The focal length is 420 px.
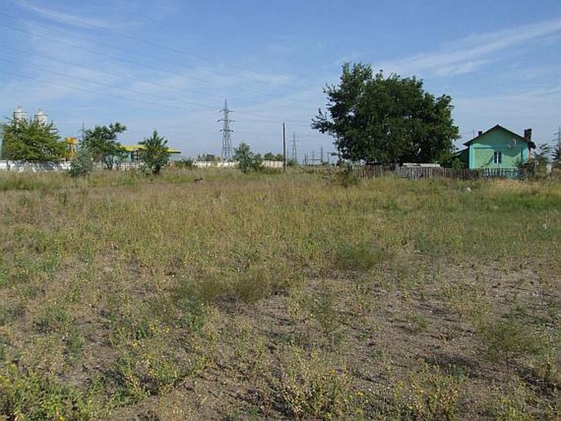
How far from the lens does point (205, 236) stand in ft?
26.0

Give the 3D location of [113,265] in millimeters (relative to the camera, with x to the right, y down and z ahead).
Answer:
(-2476, 819, 6156)

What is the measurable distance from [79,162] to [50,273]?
1958cm

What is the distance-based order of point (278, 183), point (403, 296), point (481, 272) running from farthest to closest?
point (278, 183) → point (481, 272) → point (403, 296)

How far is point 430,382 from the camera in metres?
2.81

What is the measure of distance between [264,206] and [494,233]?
552 cm

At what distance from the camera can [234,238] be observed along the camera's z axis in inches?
307

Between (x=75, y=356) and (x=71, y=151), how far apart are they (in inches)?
1354

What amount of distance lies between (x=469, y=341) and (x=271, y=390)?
1.86 meters

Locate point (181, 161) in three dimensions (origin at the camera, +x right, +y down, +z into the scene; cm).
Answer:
(-800, -394, 3356)

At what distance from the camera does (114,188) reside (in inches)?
646

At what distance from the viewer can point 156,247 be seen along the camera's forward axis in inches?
272

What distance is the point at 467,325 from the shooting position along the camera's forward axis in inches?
155

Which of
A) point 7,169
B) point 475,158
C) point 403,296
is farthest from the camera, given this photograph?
point 475,158

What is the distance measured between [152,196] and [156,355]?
10267 millimetres

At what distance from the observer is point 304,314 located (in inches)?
167

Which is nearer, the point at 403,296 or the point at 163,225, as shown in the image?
the point at 403,296

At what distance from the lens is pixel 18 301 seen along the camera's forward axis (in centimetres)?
455

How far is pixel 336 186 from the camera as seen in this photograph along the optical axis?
17.1 meters

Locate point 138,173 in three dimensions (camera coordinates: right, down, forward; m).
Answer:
(-8.88, -2.34, 26.05)

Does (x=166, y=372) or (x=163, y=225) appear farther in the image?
(x=163, y=225)

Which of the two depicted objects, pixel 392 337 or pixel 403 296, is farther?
pixel 403 296

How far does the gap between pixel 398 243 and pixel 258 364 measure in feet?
17.0
